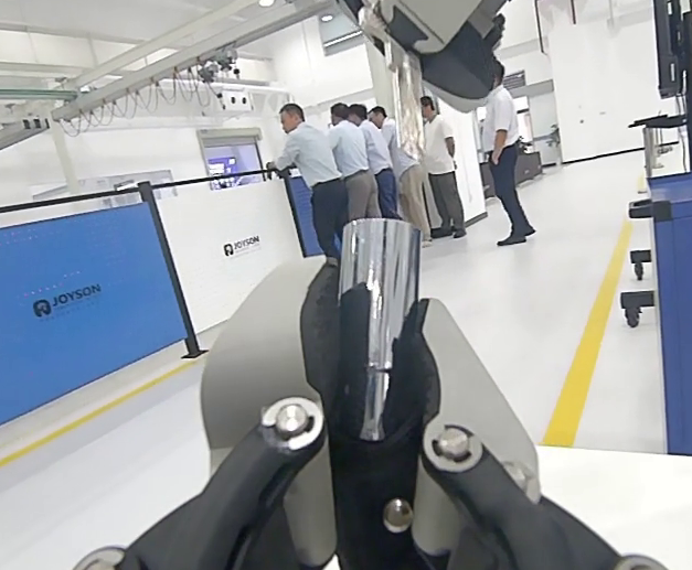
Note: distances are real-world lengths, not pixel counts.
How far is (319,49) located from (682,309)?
6.874 metres

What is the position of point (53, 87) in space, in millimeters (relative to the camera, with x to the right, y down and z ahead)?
(-3678, -2484, 6796)

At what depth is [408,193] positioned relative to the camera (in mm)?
5467

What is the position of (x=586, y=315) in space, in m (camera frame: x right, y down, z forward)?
(1.261, 0.161, 2.694)

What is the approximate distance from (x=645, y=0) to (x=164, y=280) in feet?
20.747

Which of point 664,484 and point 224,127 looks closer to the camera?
point 664,484

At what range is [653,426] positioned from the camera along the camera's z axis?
1.603 meters

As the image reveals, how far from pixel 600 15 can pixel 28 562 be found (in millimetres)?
7537

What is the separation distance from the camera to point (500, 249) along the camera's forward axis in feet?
16.540

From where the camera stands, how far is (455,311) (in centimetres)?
332.9

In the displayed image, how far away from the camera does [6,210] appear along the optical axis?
2.667 metres

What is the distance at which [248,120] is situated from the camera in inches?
283.24

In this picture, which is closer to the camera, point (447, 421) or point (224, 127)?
point (447, 421)

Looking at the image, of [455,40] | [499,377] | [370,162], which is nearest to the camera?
[455,40]

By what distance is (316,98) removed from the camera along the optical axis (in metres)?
7.153

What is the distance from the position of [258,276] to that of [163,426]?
176.1 centimetres

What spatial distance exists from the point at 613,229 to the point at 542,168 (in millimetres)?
2548

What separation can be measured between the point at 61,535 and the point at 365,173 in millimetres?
3687

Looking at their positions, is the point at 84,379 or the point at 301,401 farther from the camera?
the point at 84,379

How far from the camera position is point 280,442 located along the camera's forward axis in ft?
0.282

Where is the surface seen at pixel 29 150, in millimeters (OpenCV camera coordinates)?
(-3979, -1691, 6777)

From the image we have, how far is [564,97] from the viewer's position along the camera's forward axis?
6723mm

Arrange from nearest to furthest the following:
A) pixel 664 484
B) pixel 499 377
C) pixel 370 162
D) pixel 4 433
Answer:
pixel 664 484
pixel 499 377
pixel 4 433
pixel 370 162
